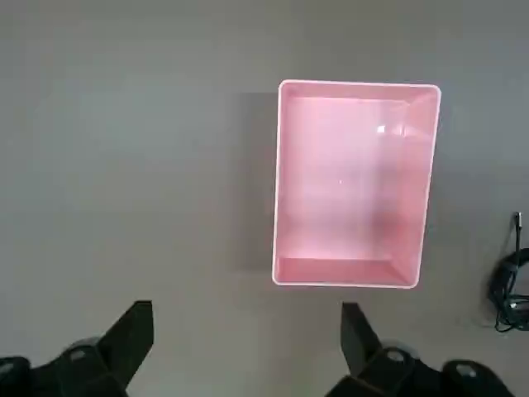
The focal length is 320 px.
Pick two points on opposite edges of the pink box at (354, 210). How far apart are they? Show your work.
Physical span ≈ 32.7 cm
Endpoints: (352, 286), (360, 82)
Span in the image = √((360 - 352)² + (286 - 82)²) = 204 px
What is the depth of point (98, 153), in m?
0.585
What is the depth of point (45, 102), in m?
0.570
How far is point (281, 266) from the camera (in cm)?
58.4
